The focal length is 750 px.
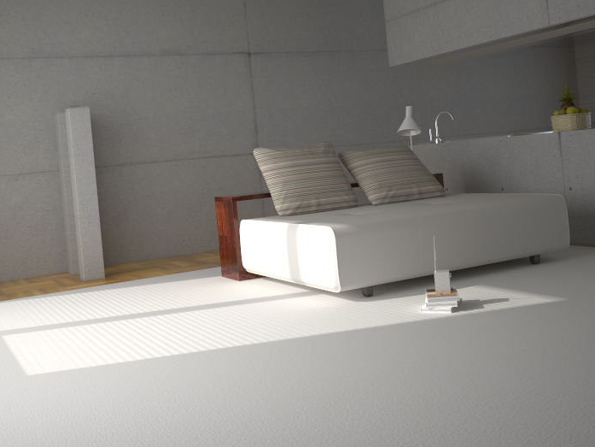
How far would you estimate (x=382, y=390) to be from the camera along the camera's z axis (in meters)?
3.25

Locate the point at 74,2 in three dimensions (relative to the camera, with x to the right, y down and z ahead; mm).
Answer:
(-2439, -2404, 8035)

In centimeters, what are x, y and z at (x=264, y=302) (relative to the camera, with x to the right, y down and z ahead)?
(-24, 55, 543)

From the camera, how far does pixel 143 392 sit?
11.5 ft

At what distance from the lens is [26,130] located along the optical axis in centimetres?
787

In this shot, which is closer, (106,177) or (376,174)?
(376,174)

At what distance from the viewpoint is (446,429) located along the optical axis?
2753mm

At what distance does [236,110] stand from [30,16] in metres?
2.55

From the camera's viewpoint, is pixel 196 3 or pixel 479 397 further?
pixel 196 3

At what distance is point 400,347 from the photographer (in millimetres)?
3897

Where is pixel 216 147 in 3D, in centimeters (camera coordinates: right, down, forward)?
(-96, -90, 886)

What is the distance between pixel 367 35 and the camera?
9.78 metres

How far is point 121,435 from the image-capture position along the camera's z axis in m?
2.98

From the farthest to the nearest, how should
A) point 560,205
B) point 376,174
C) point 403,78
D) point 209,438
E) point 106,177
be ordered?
point 403,78 → point 106,177 → point 376,174 → point 560,205 → point 209,438

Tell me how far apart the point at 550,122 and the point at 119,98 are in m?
6.51

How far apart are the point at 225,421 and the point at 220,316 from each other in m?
2.05

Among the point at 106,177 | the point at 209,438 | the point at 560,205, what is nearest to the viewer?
the point at 209,438

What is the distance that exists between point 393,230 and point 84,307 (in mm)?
2472

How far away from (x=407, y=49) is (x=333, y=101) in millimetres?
1385

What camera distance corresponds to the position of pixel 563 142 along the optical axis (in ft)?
22.1

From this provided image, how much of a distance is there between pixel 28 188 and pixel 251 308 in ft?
12.5

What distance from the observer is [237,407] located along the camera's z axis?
3.19 meters

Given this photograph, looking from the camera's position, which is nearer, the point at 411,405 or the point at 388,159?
the point at 411,405
